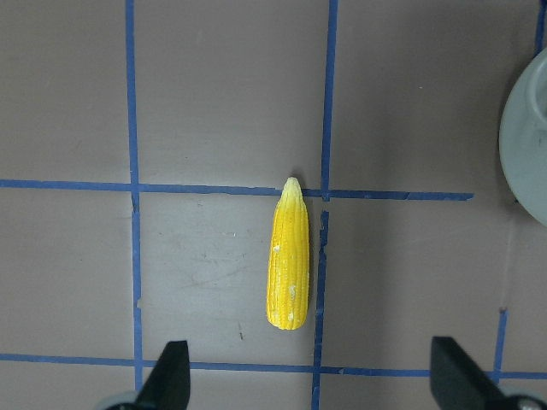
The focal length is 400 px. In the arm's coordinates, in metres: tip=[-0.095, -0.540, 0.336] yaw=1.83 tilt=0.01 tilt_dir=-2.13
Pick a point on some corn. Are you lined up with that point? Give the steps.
Corn: at (289, 255)
Going straight down, the gripper lands at: (290, 229)
Error right in the picture ≈ -0.003 m
Error up in the picture ≈ -0.029 m
Picture right, in the arm's axes = (cos(yaw), sin(yaw)) = (cos(1.83), sin(1.83)) = (-0.256, 0.967)
Picture up, in the arm's axes = (-sin(yaw), cos(yaw)) = (-0.967, -0.256)
Move = error right × picture right + error up × picture up = -0.003 × (-0.256, 0.967) + (-0.029) × (-0.967, -0.256) = (0.029, 0.005) m
Target = tip + move = (-0.095, -0.540) + (0.029, 0.005) = (-0.066, -0.535) m
Distance to move = √(0.029² + 0.005²) = 0.029 m
Lined up (within 0.02 m)? 0.029 ≥ 0.02, so no
